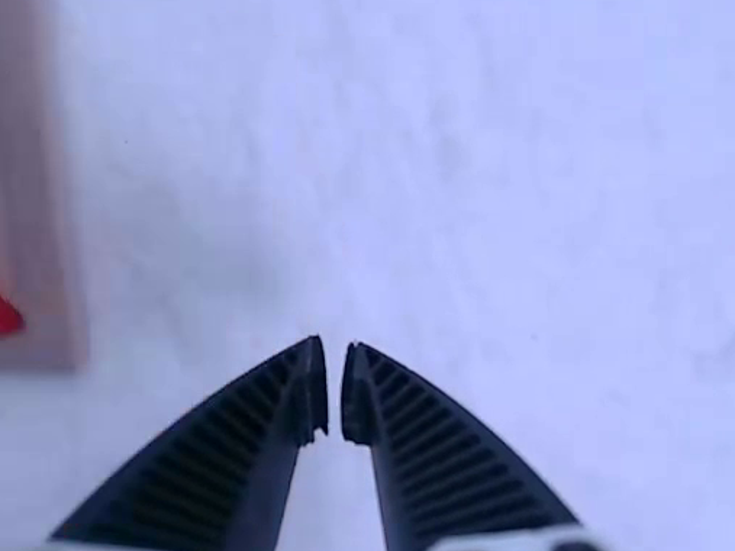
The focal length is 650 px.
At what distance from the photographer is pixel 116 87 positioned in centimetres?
14.2

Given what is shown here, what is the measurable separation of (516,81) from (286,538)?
126 millimetres

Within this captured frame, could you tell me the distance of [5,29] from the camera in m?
0.138

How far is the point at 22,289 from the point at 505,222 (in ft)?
0.371

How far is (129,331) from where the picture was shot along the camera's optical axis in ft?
0.508

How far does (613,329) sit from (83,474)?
0.447 feet

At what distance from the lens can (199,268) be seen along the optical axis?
152 mm

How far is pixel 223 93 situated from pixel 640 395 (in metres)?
0.123

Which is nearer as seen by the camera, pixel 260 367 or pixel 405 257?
pixel 260 367

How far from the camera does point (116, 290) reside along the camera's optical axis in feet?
0.499

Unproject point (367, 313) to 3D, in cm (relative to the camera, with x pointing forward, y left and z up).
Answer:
(15.6, 0.0, -0.9)

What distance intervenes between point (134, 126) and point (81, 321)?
0.047m

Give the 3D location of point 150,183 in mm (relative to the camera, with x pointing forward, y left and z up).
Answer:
(147, 49, 21)

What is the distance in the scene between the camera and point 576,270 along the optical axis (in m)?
0.155

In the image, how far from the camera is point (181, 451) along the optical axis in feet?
0.310

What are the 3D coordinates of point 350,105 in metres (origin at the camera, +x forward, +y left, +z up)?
(0.144, 0.004, 0.038)

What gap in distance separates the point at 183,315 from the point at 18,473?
6.0 cm

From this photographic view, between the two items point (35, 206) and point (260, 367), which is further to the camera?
point (35, 206)

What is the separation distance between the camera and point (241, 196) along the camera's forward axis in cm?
14.8

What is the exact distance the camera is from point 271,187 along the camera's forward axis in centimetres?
14.8
